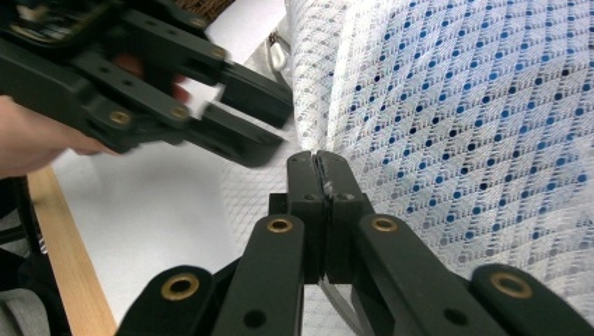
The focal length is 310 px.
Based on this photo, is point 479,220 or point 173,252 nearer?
point 479,220

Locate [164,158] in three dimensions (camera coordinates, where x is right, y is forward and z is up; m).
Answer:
(-0.109, 0.252, 0.007)

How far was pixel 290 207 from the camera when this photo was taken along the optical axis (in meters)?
0.081

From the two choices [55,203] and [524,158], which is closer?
[524,158]

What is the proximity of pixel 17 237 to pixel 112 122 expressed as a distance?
1.218m

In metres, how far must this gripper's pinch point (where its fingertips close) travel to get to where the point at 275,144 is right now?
0.040

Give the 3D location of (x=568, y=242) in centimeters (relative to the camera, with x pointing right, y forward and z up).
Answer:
(11.8, 13.1, -3.3)

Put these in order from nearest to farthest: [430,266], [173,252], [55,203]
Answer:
[430,266], [173,252], [55,203]

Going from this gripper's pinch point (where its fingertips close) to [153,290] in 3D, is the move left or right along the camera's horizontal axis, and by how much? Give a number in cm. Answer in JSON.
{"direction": "left", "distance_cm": 3.4}

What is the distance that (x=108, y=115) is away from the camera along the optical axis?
0.397 feet

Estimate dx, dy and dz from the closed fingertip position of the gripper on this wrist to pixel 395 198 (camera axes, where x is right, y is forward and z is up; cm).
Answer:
(4.4, 5.1, -1.0)

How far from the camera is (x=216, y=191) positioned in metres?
0.217

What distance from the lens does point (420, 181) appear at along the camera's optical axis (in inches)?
6.31

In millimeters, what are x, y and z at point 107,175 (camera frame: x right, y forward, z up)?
(-169, 271, -7)

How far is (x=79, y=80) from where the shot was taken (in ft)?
0.382

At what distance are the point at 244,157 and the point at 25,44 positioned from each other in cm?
9.2

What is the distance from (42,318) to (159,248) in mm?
168

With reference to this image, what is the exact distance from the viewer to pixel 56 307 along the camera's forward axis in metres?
0.281

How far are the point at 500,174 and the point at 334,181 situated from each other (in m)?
0.107

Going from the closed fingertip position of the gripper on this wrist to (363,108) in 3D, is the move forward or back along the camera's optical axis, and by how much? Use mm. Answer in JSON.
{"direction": "forward", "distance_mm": 49}

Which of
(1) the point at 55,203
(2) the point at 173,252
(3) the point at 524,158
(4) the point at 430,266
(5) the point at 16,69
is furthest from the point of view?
(1) the point at 55,203

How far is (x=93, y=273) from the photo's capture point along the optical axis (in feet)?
0.828

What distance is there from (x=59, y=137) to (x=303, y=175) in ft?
0.446

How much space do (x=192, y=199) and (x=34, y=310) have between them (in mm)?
211

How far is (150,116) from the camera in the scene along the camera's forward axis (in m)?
0.127

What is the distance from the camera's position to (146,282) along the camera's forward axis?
20.7cm
